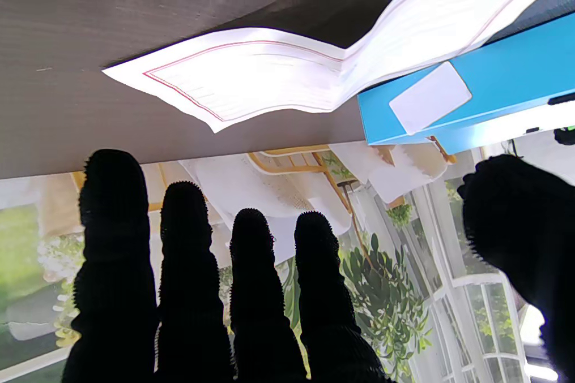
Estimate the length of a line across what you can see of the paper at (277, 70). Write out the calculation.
Physical size ≈ 26.3 cm
Endpoints: (151, 94), (497, 31)
Size in the image = √((497 - 151)² + (94 - 31)²) = 352 px
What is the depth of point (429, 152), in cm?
105.4
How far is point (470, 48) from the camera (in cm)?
25.9
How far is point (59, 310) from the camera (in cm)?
36.2
